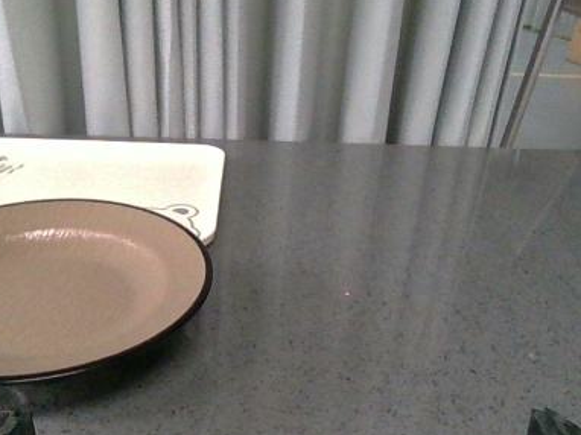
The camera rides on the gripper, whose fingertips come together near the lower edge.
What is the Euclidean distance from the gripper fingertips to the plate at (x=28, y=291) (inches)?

13.8 inches

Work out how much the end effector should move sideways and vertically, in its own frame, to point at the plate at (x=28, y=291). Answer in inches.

5.6 inches to the left, then 5.6 inches down

